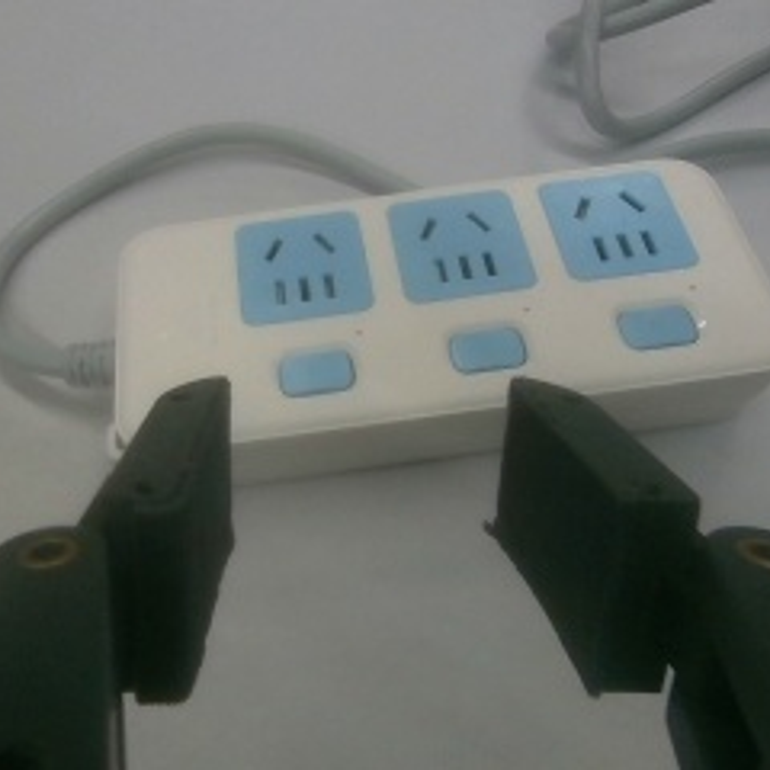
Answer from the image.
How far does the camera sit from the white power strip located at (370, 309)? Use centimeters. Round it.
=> 18
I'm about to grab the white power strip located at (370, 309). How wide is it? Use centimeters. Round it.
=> 7
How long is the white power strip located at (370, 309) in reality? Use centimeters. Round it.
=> 16
